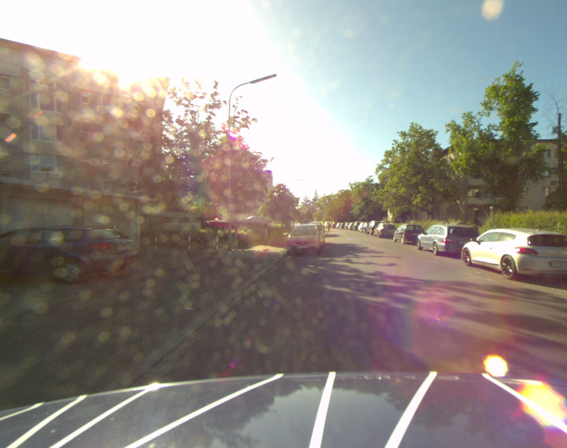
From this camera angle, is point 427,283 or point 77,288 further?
point 77,288

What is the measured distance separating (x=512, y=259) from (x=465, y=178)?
127ft

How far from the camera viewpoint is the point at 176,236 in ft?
60.7

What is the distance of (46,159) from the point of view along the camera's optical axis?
31.7 meters

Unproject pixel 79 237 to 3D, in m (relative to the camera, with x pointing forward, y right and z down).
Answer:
(8.26, -4.82, 0.32)

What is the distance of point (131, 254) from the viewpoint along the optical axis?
924cm

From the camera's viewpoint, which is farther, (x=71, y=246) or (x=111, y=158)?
(x=111, y=158)

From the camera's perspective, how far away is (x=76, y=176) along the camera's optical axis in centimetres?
3064

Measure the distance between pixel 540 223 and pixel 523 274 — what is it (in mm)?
8047

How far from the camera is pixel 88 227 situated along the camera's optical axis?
14077mm

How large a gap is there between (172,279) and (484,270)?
9940 mm

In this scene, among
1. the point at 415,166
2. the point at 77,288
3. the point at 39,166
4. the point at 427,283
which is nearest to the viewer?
the point at 427,283

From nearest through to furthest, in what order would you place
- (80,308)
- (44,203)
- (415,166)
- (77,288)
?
(80,308)
(77,288)
(44,203)
(415,166)

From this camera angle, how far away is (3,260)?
8203 millimetres

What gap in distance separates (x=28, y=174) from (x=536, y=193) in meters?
57.7

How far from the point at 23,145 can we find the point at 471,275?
116 ft

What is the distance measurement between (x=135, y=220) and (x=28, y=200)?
18.0 ft

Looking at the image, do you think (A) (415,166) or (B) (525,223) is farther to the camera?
(A) (415,166)

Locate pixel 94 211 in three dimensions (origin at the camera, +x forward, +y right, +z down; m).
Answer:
(14.41, -7.85, -0.53)

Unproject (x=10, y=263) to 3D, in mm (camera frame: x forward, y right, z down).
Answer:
(8152, -6178, 917)

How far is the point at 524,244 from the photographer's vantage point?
6612 mm

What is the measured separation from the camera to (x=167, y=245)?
18.6 metres

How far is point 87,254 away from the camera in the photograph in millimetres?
7948
